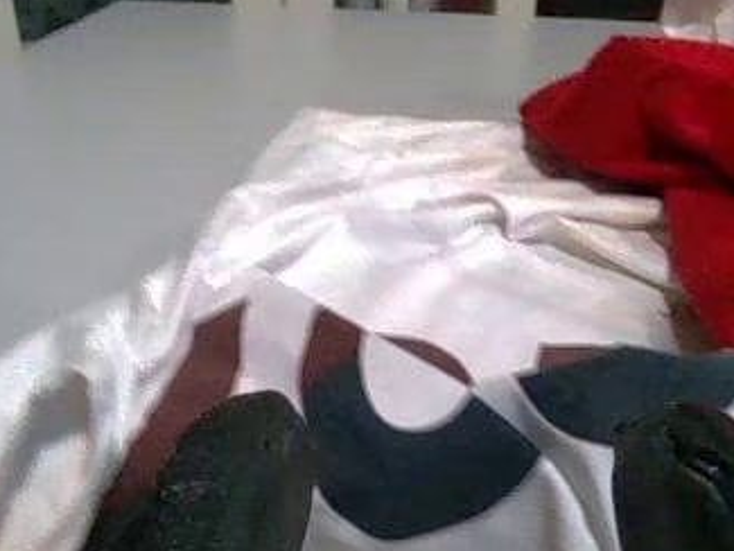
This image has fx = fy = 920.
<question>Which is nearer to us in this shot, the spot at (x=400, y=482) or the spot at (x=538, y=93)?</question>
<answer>the spot at (x=400, y=482)</answer>
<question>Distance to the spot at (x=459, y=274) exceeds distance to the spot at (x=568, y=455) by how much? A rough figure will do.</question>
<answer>10cm</answer>
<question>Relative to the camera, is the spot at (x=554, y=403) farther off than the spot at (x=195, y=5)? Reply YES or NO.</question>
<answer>NO</answer>
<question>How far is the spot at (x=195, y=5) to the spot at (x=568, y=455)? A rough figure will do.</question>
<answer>80cm</answer>
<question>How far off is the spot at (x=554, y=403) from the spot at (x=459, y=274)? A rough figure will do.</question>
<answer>10cm</answer>
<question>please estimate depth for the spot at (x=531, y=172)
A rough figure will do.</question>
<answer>43cm</answer>
